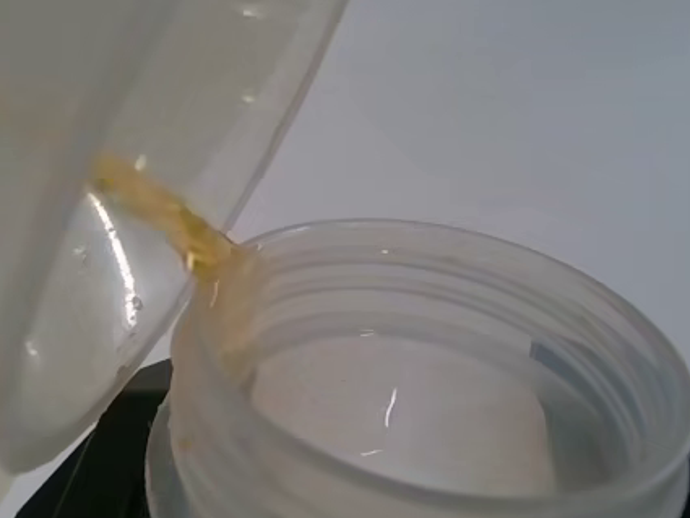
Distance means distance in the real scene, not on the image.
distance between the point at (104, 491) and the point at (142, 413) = 11 millimeters
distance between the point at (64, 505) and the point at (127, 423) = 13 millimeters
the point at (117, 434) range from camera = 69 millimeters
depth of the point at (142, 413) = 71 millimeters
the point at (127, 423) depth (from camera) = 71 millimeters
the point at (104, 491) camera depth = 62 millimeters
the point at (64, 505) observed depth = 60 millimeters
